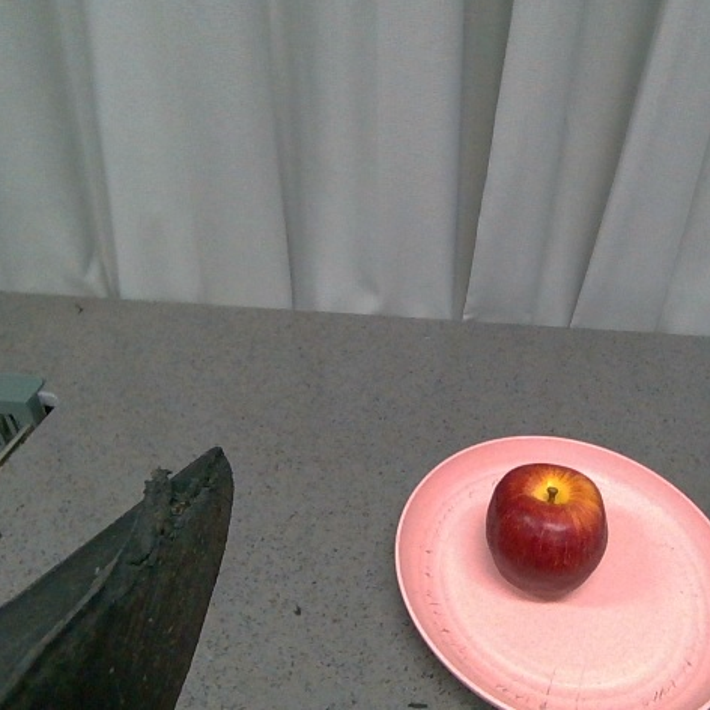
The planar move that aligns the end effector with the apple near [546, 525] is 65 millimeters right and 198 millimeters down.
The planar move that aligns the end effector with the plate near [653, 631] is 138 millimeters right and 273 millimeters down.
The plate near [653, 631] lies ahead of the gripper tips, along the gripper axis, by 162 millimeters.
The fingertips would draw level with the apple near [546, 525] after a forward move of 180 millimeters.
